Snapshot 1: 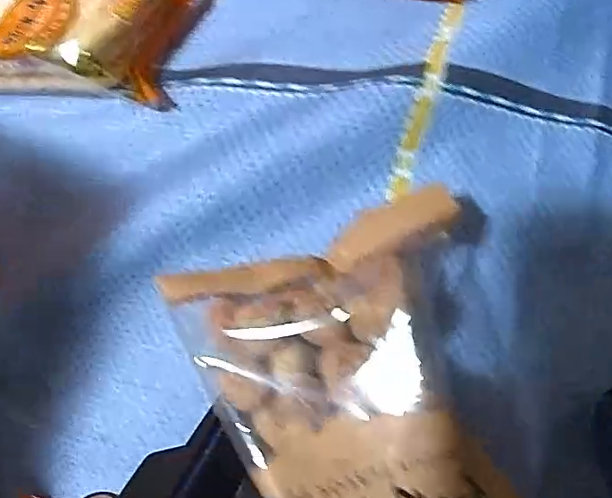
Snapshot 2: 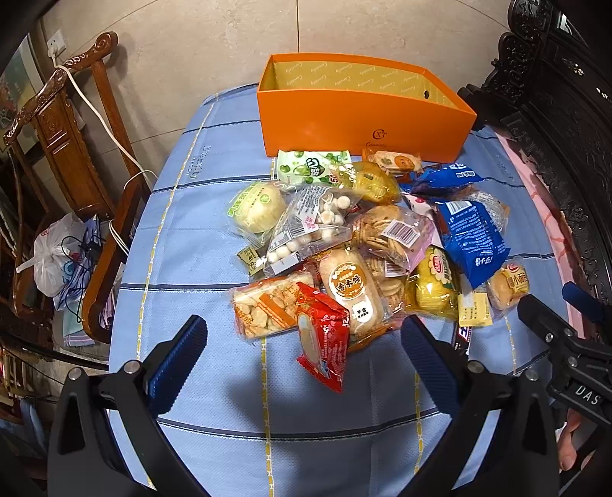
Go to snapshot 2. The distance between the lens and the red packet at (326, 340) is 16 cm.
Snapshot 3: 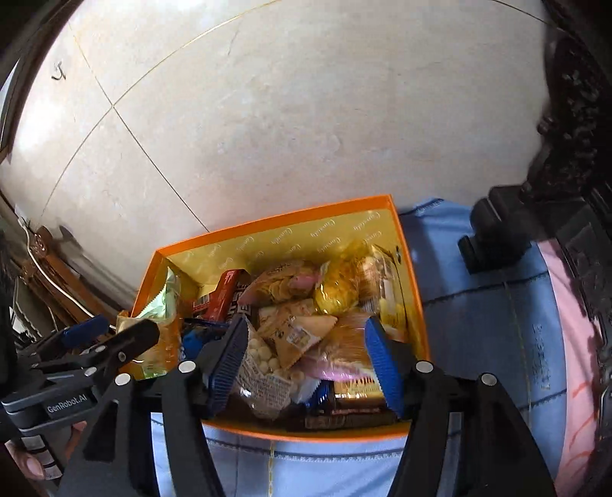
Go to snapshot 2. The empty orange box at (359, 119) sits 28 cm from the camera.
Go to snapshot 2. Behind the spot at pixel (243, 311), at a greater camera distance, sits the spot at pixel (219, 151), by 15 cm.
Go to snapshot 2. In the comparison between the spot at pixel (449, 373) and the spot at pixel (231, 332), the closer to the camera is the spot at pixel (449, 373).
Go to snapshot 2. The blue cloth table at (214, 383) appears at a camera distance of 20 cm.
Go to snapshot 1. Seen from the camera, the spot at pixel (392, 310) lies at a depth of 10 cm.
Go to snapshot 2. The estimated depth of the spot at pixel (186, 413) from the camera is 18 cm.
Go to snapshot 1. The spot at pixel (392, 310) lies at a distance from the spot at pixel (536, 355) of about 4 cm.
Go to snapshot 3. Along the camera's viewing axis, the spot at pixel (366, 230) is 26 cm out.
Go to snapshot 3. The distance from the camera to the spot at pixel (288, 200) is 30 cm.
